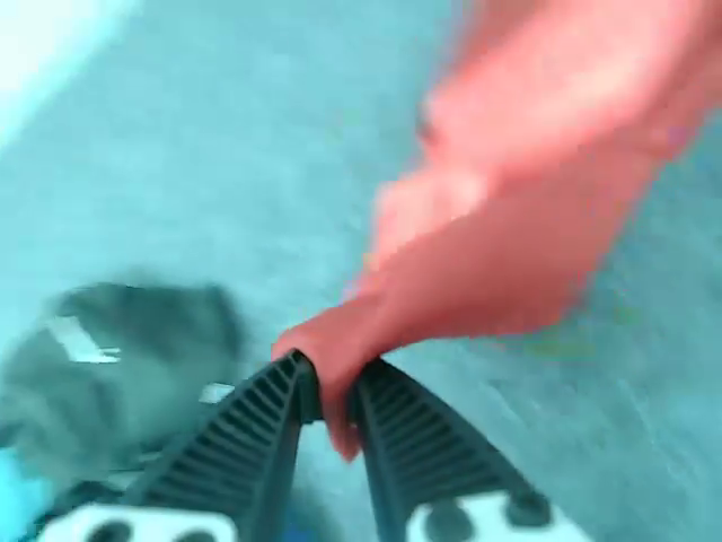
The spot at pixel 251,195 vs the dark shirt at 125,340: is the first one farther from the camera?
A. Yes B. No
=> A.
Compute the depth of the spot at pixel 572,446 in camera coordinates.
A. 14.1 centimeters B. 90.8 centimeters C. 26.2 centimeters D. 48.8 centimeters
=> C.
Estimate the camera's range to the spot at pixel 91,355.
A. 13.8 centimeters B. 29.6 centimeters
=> B.
